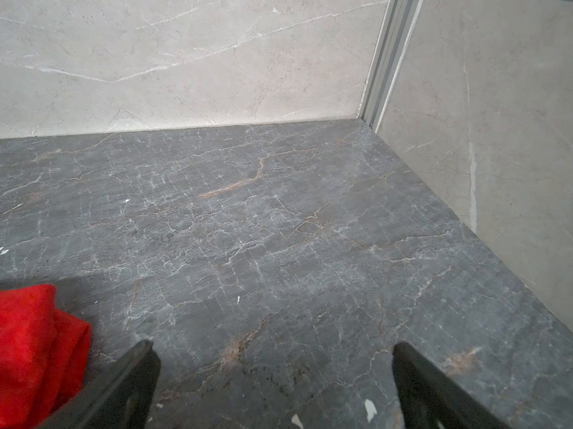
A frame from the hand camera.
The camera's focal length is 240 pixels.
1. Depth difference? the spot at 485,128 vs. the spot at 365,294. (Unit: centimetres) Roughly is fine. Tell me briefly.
Approximately 10 centimetres.
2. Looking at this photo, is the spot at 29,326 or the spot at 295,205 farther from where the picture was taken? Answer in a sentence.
The spot at 295,205 is more distant.
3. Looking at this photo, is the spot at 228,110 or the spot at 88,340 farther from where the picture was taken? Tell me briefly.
Farther: the spot at 228,110
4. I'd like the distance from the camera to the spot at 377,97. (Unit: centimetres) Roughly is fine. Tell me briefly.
Estimated at 45 centimetres.
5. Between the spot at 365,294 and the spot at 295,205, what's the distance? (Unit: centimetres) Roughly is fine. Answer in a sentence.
I get 12 centimetres.
